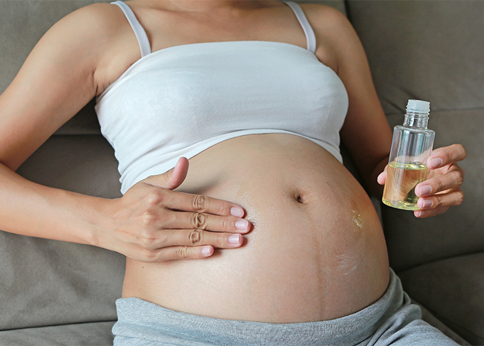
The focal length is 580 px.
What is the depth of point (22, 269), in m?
0.761
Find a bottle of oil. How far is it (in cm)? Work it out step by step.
Location: (408, 156)
Opposite edges: (397, 207), (421, 101)
Size in the image = sqrt((421 - 397)^2 + (207 - 101)^2) = 109 px
Actual size: about 12.0 cm
Depth = focal length * actual size / size in the image = 580 * 12.0 / 109 = 63.9 cm
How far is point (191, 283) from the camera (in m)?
0.612
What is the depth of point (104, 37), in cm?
72.8
